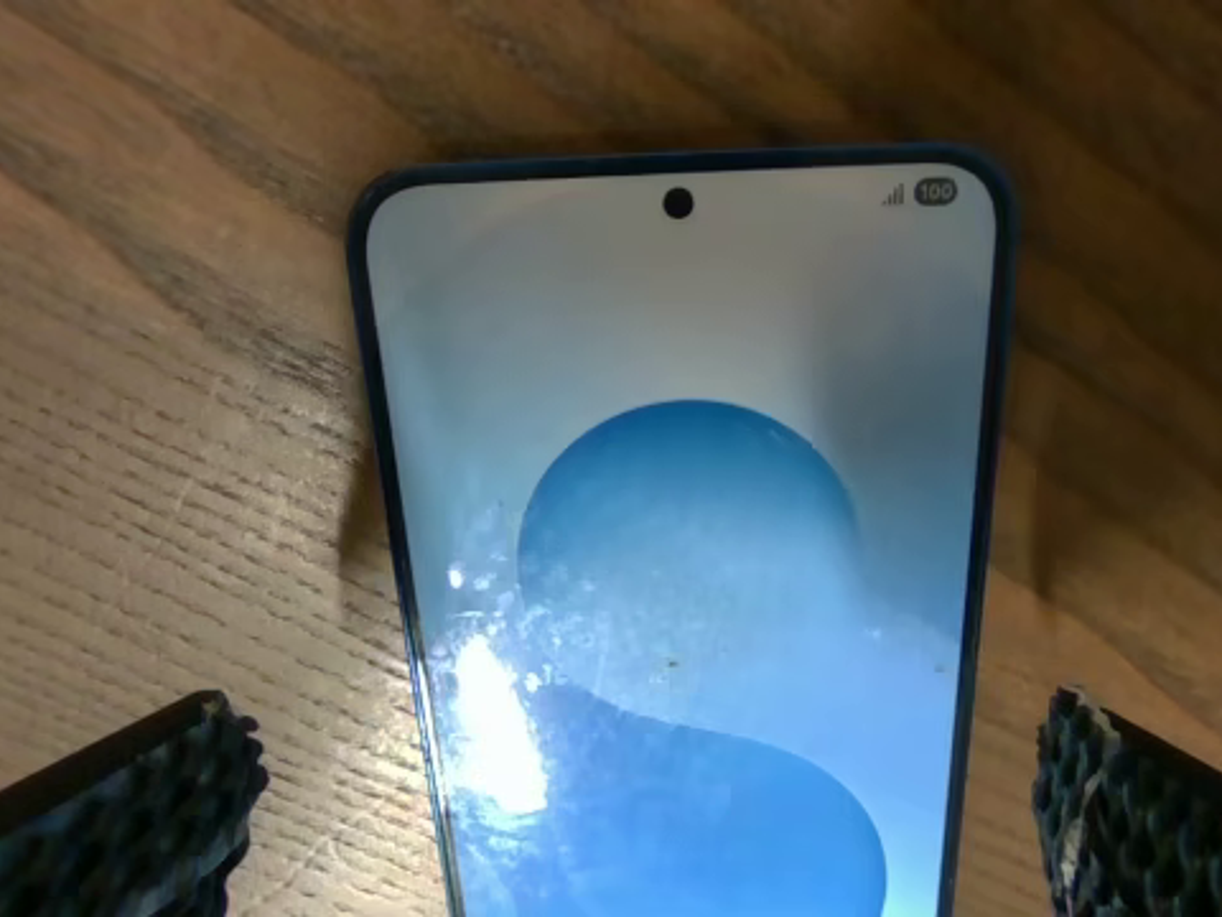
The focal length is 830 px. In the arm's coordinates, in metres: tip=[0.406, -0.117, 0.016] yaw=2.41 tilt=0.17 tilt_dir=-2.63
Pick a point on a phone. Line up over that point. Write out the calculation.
Phone: at (686, 334)
Spot straight below the gripper: (641, 671)
Offset right in the picture: about 0.005 m
Offset up in the picture: about 0.045 m
Picture right, in the arm's axes = (cos(yaw), sin(yaw)) = (cos(2.41), sin(2.41)) = (-0.744, 0.668)
Picture up, in the arm's axes = (-sin(yaw), cos(yaw)) = (-0.668, -0.744)
Move = offset right * picture right + offset up * picture up = 0.005 * (-0.744, 0.668) + 0.045 * (-0.668, -0.744) = (-0.034, -0.030) m
Target = tip + move = (0.406, -0.117) + (-0.034, -0.030) = (0.372, -0.147) m
Distance to move = sqrt((-0.034)^2 + (-0.030)^2) = 0.045 m
Lined up before moving (within 0.02 m)? 0.045 >= 0.02, so no
